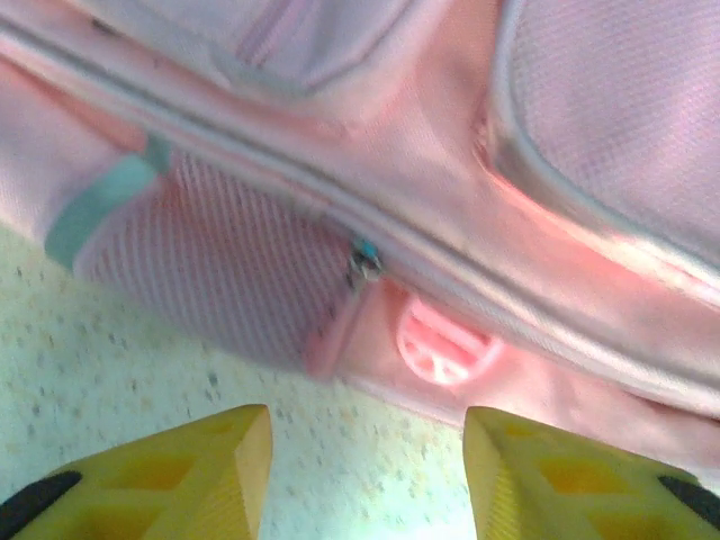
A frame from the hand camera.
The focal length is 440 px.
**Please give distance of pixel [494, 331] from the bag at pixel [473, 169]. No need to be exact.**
Around 5 centimeters.

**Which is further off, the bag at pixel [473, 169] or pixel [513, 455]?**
The bag at pixel [473, 169].

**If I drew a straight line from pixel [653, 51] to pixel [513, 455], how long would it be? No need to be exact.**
Around 11 centimeters.

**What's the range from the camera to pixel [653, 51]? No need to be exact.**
Around 11 centimeters.

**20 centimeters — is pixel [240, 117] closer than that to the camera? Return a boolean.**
True

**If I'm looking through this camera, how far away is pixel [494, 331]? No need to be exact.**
Around 13 centimeters.

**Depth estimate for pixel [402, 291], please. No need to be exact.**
Around 15 centimeters.

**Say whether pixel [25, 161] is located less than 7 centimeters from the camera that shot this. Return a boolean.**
False

